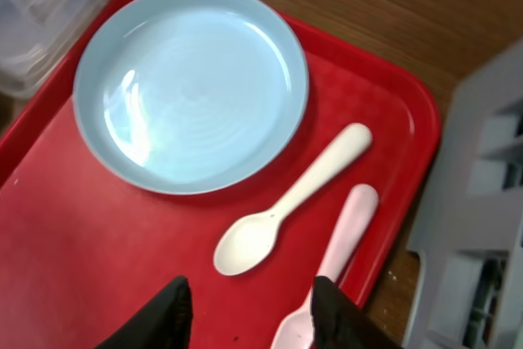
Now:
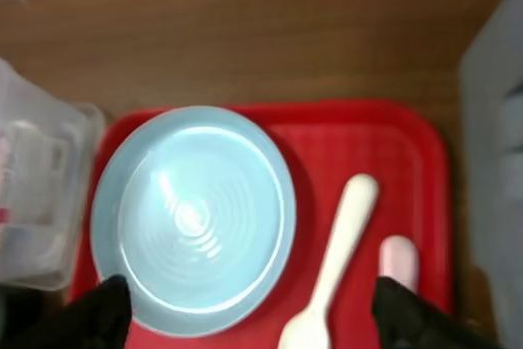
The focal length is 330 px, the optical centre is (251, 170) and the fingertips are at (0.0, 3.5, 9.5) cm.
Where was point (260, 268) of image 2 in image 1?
[235, 164]
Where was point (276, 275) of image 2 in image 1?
[247, 174]
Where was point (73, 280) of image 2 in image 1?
[37, 96]
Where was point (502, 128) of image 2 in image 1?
[479, 137]
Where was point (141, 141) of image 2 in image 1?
[171, 1]
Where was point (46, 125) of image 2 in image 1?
out of view
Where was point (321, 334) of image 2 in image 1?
[270, 237]
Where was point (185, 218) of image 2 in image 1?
[186, 94]
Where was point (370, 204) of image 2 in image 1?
[358, 152]
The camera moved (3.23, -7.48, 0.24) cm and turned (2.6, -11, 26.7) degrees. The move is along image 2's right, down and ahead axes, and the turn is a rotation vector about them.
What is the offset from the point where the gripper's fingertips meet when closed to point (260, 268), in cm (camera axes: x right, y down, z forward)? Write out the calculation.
Match in image 1: (235, 164)
Lens distortion: small
With the camera's turn undone = (235, 164) rotated by (-2.6, 11, -26.7) degrees = (299, 172)
Shift in y = 172 - 268 = -96 px
Pixels from centre = 172 - 170 = 2 px
Depth = (focal length × move down - pixels from centre × move ahead) / shift = (330 × (-7.48) - 2 × 0.24) / (-96) = (-2468.4 - 0.48) / (-96) = -2468.88 / (-96) = 25.7 cm
Right of the camera = (x - centre x) × depth / focal length = (260 - 251) × 25.7 / 330 = 0.7 cm
Down from the camera = (y - centre y) × depth / focal length = (268 - 170) × 25.7 / 330 = 7.6 cm
From the fingertips = (right, down, depth) - fingertips = (0.7, 7.6, 25.7) - (0.0, 3.5, 9.5) = (0.7, 4.1, 16.2) cm
Between the fingers? no
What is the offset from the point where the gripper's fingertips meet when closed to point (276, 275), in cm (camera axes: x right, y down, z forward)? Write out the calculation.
Match in image 1: (247, 174)
Lens distortion: small
With the camera's turn undone = (247, 174) rotated by (-2.6, 11, -26.7) degrees = (315, 175)
Shift in y = 175 - 275 = -100 px
Pixels from centre = 175 - 170 = 5 px
Depth = (focal length × move down - pixels from centre × move ahead) / shift = (330 × (-7.48) - 5 × 0.24) / (-100) = (-2468.4 - 1.2) / (-100) = -2469.6 / (-100) = 24.7 cm
Right of the camera = (x - centre x) × depth / focal length = (276 - 251) × 24.7 / 330 = 1.9 cm
Down from the camera = (y - centre y) × depth / focal length = (275 - 170) × 24.7 / 330 = 7.9 cm
From the fingertips = (right, down, depth) - fingertips = (1.9, 7.9, 24.7) - (0.0, 3.5, 9.5) = (1.9, 4.4, 15.2) cm
Between the fingers? no
